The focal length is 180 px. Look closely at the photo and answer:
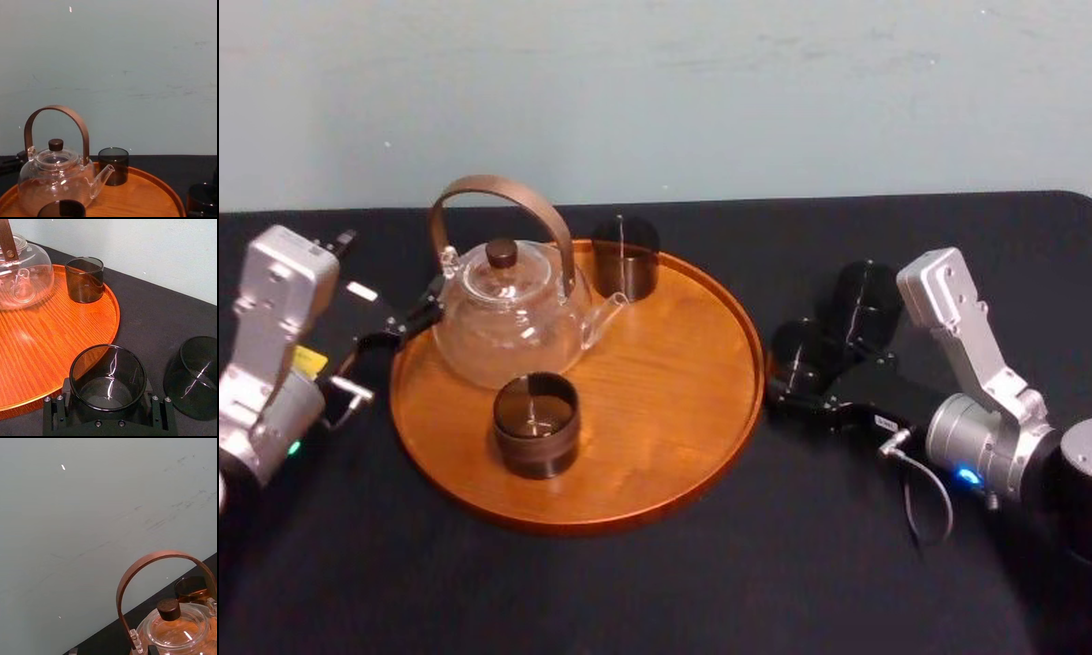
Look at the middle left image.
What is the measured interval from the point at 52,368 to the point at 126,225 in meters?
0.324

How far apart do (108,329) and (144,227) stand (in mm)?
229

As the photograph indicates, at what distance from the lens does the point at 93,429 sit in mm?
119

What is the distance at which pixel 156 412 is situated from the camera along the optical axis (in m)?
0.144

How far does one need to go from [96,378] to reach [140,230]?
311 mm

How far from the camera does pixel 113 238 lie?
40.5cm

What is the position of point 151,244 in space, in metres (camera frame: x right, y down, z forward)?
(0.086, -0.168, 0.363)

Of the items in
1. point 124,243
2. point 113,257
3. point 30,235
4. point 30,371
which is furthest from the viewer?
point 30,235

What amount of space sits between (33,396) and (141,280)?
0.318 m

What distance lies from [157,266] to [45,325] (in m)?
0.258

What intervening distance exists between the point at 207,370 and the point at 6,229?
305 millimetres

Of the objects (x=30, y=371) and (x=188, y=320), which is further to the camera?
(x=188, y=320)

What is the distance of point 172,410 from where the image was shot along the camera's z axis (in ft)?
0.475

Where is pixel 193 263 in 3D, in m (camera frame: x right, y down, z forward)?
(0.157, -0.119, 0.337)

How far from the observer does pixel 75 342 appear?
24.9 cm

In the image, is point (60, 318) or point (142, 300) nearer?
point (60, 318)

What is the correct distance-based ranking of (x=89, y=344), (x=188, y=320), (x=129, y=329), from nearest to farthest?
(x=89, y=344) → (x=129, y=329) → (x=188, y=320)

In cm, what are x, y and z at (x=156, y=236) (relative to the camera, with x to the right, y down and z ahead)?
(9.3, -17.7, 35.0)

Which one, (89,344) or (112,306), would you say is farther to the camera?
(112,306)

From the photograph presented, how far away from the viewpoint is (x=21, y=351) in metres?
0.234

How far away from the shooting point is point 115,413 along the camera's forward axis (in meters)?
0.146

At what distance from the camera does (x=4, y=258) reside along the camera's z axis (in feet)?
0.846

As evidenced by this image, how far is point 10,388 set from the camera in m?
0.194
